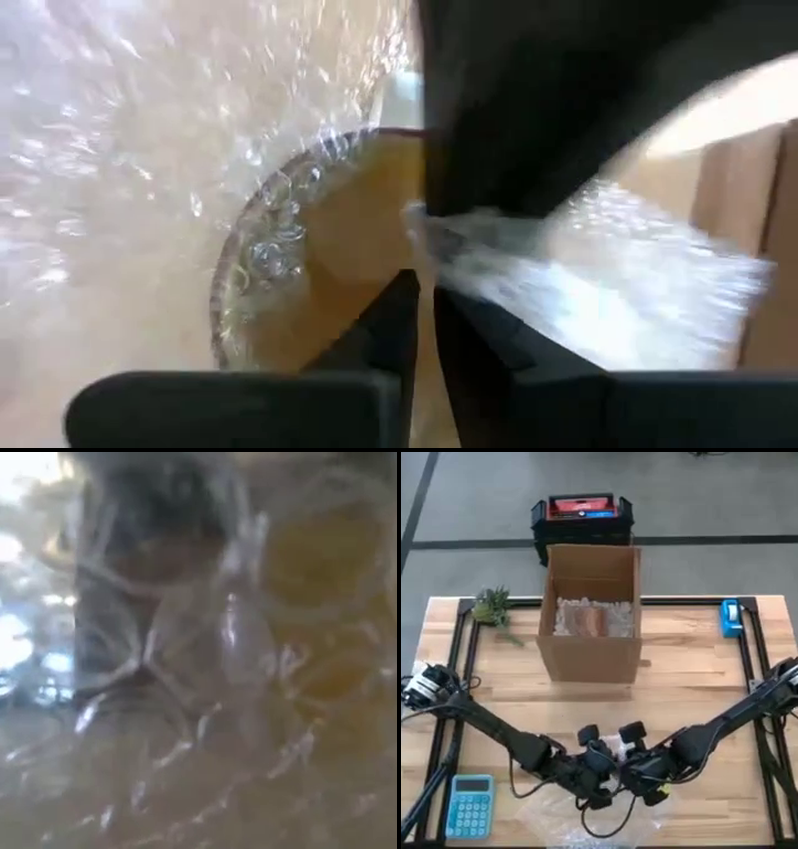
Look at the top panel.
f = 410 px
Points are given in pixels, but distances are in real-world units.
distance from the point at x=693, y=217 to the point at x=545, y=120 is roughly 24 cm
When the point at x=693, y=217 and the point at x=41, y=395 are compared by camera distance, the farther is the point at x=693, y=217.
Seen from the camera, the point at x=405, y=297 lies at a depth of 9 cm.
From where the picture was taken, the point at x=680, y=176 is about 24 cm away.
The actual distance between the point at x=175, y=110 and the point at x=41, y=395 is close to 12 cm.
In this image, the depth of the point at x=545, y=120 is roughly 6 cm.
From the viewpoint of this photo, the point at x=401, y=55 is 19 cm away.
